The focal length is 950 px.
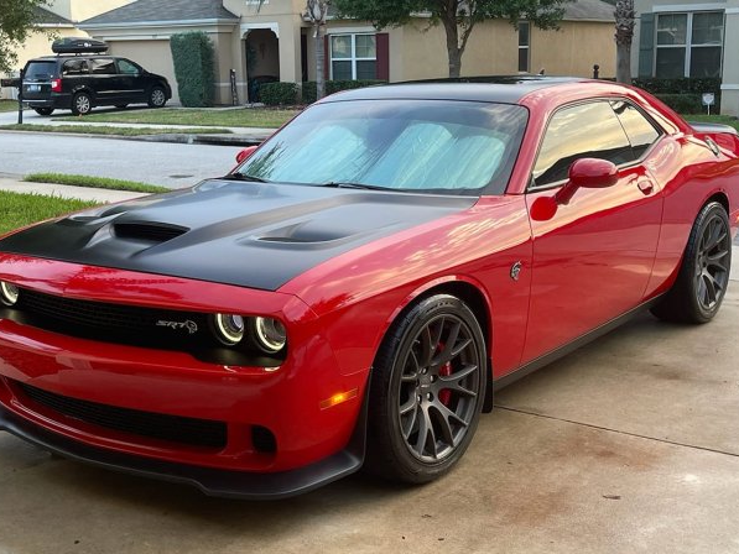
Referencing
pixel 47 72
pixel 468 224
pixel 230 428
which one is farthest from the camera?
pixel 47 72

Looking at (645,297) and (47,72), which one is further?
(47,72)

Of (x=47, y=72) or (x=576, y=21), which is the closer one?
(x=47, y=72)

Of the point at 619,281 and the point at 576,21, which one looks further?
the point at 576,21

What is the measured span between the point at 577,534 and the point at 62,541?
69.7 inches

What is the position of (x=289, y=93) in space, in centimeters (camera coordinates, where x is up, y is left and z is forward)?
(598, 262, 3094)

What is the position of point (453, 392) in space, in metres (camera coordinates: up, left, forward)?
(-0.46, -0.34, 3.81)

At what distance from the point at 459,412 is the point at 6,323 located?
1791 millimetres

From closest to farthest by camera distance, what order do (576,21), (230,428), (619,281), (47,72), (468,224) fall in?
(230,428)
(468,224)
(619,281)
(47,72)
(576,21)

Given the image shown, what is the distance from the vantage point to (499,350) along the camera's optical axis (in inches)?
158

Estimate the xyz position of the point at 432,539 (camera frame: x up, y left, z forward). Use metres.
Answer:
(-0.90, -0.22, 3.25)

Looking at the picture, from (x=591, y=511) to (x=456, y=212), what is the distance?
129cm

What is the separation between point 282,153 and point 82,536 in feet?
7.60

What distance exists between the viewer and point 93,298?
3276mm

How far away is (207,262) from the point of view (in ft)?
10.9

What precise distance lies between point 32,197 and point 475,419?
8281 mm

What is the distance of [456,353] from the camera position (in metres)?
3.69

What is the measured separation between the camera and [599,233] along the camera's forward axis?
4.54 m

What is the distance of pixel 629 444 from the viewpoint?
405cm

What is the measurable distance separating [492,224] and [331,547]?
1482 mm

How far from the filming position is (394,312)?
3372mm

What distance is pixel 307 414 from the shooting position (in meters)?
3.12

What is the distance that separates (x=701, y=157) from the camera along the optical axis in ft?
18.5
